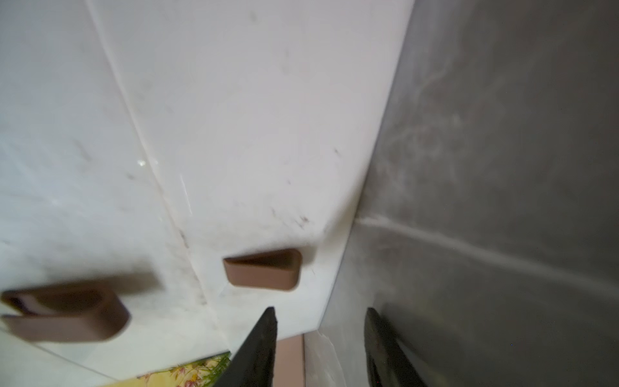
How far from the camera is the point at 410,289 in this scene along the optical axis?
7.5 cm

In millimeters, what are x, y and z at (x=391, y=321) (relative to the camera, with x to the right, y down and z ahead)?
(30, 47, 85)

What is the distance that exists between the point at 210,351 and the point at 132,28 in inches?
6.38

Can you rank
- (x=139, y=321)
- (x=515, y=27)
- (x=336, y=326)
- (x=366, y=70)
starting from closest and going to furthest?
1. (x=515, y=27)
2. (x=366, y=70)
3. (x=139, y=321)
4. (x=336, y=326)

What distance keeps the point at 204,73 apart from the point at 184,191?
0.036m

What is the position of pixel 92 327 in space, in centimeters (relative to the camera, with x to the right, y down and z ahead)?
(-8.3, 4.6, 8.1)

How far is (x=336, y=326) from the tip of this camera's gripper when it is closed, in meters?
0.050

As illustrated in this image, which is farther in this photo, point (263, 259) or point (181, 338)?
point (181, 338)

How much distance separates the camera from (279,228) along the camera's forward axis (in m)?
0.096

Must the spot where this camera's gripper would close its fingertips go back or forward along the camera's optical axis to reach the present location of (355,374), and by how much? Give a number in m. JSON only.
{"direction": "forward", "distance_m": 0.020}

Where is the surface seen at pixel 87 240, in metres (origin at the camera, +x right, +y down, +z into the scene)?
(-0.078, 0.015, 0.074)

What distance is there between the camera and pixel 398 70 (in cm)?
6.8

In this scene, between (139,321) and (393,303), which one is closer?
(393,303)

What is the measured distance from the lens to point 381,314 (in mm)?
91

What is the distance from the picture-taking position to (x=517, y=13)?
0.042m

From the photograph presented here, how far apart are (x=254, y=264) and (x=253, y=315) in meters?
0.051

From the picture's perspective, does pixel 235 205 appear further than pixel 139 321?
No

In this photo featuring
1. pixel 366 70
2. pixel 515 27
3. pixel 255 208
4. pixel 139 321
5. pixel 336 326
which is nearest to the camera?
pixel 515 27

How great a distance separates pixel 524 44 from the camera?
4.2 cm

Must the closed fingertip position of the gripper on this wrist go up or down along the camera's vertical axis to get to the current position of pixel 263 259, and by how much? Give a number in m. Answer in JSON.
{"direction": "up", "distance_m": 0.023}

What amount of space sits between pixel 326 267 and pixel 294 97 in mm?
89

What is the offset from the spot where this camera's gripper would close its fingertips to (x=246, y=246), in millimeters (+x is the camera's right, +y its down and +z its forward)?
(-31, -29, 1)

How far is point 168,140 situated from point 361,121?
2.31 inches

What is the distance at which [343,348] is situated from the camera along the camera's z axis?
0.422 ft

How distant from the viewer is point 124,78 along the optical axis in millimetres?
49

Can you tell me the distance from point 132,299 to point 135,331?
0.027 meters

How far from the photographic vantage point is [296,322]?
14.9 centimetres
